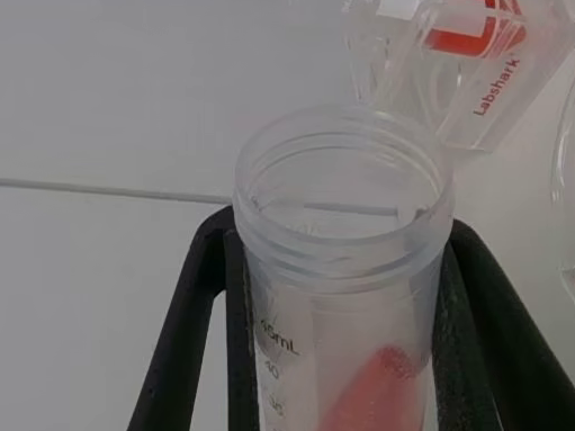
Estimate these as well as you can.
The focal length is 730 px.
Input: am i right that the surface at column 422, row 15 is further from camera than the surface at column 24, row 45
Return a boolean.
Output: False
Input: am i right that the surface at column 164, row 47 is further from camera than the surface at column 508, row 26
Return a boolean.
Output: True
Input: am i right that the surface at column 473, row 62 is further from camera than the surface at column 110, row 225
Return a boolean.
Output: False
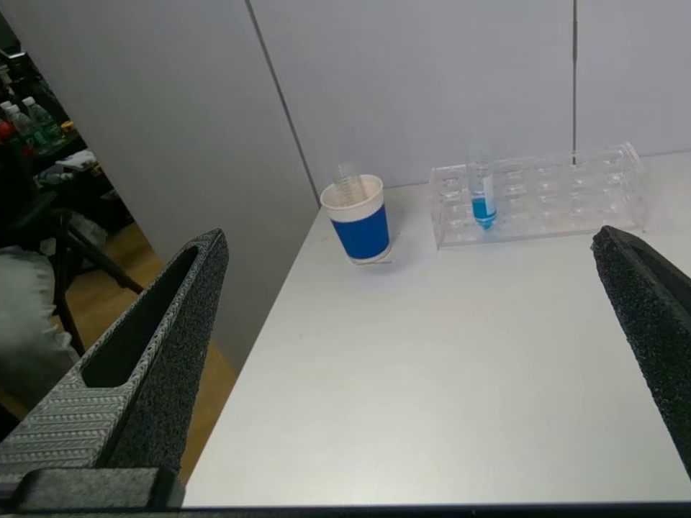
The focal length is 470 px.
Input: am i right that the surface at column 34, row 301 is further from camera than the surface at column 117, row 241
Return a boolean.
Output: False
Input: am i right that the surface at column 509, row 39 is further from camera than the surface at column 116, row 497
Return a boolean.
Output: True
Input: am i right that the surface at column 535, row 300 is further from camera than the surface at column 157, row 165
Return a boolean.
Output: False
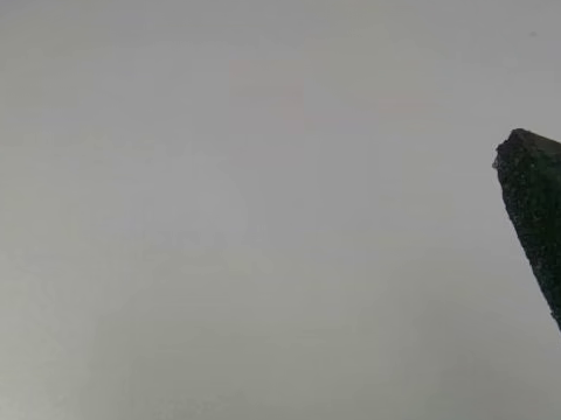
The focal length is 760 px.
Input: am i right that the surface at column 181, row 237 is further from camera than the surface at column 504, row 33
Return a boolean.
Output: False
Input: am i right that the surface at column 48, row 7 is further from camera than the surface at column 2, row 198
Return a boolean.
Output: True
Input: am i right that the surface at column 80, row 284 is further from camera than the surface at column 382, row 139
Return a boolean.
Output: False
